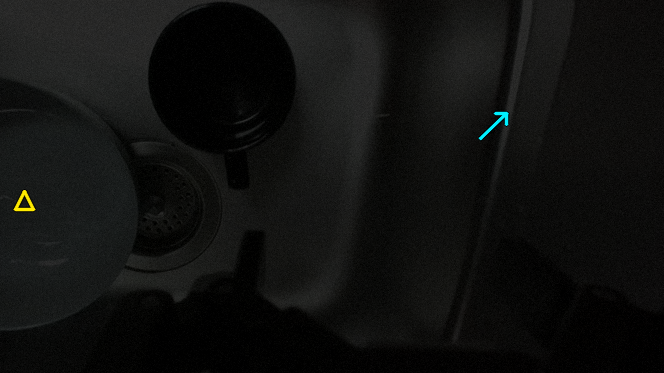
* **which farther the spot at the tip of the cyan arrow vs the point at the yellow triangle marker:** The point at the yellow triangle marker
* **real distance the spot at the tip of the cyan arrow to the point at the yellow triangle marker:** 14 inches
